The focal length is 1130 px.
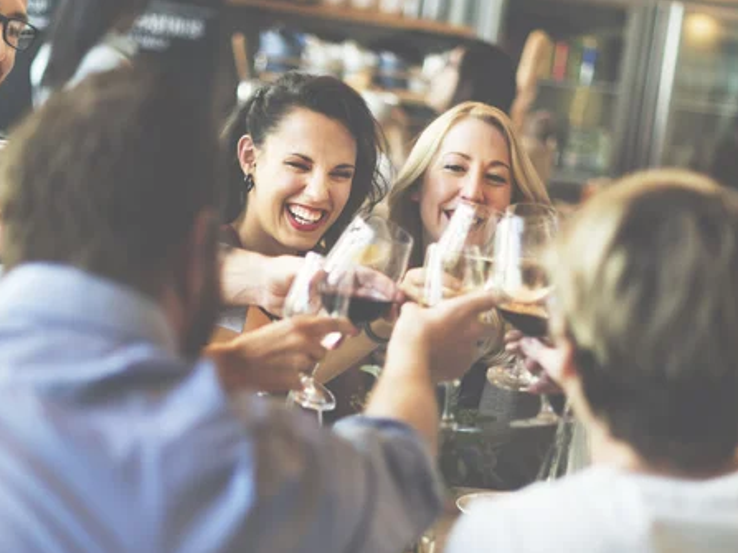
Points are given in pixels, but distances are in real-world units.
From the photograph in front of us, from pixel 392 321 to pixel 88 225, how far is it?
64cm

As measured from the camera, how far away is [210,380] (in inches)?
33.1

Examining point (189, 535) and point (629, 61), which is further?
point (629, 61)

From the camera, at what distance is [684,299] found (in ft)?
3.07

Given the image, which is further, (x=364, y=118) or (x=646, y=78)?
(x=646, y=78)

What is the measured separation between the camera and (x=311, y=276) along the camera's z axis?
1.38 meters

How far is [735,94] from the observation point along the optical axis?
5.55 meters

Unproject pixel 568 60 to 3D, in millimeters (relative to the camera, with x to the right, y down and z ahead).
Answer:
(984, -1066, 5534)

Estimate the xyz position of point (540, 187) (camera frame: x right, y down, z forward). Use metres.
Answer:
(0.37, -0.19, 2.42)

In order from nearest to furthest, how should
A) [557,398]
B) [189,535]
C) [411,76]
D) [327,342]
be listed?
1. [189,535]
2. [327,342]
3. [557,398]
4. [411,76]

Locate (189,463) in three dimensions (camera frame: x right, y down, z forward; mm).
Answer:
(-127, 132, 808)

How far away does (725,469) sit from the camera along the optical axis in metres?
1.00

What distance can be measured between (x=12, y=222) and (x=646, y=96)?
473 cm

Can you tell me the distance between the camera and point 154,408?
0.83m

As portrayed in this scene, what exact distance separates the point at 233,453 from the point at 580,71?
16.3ft

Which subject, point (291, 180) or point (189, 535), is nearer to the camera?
point (189, 535)

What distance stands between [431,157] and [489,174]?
128mm

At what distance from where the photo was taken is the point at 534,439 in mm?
1734

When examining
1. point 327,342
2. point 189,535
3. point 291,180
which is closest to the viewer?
point 189,535

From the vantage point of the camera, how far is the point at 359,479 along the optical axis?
2.98ft

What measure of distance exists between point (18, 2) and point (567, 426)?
4.06ft

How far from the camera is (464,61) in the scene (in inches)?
119

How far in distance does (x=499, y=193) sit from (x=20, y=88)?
119cm
